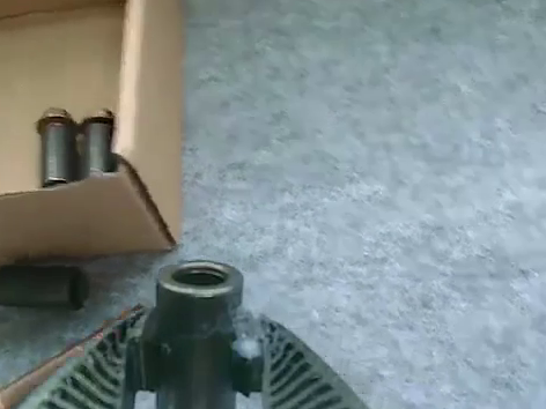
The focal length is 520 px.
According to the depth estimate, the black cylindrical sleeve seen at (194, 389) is 10.8 cm from the camera.
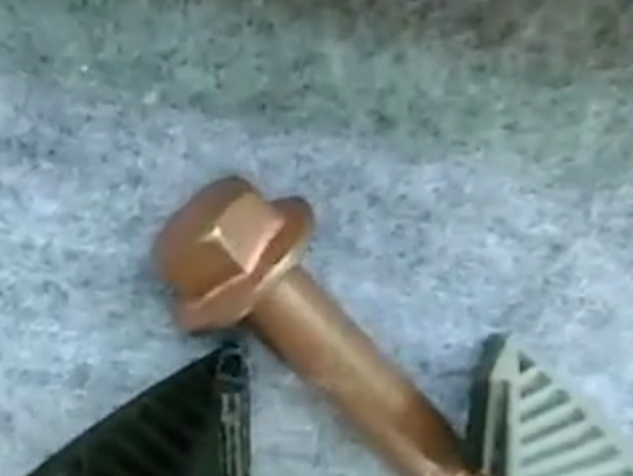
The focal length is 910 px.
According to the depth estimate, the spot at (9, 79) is 9.7 cm from the camera.
